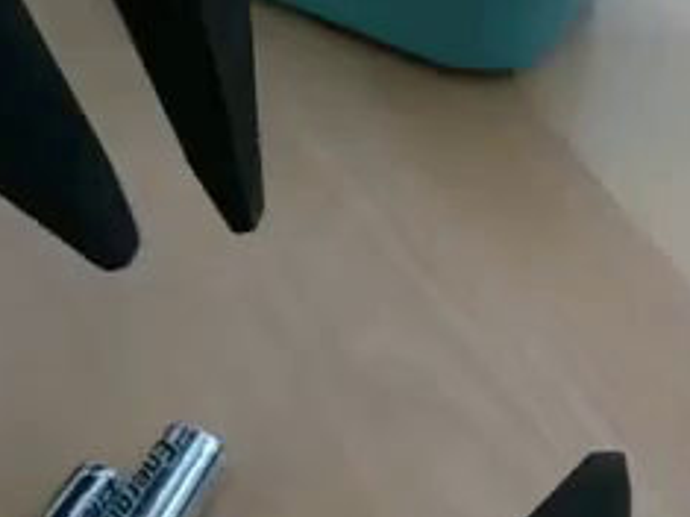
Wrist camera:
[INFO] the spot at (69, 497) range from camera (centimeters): 18
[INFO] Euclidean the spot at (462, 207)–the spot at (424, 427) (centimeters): 7
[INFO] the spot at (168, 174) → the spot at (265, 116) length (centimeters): 3
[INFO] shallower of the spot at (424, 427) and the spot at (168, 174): spot at (424, 427)
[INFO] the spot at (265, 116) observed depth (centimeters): 28
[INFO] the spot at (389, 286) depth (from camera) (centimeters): 23
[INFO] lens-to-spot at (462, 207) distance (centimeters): 26
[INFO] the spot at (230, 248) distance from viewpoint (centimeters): 24
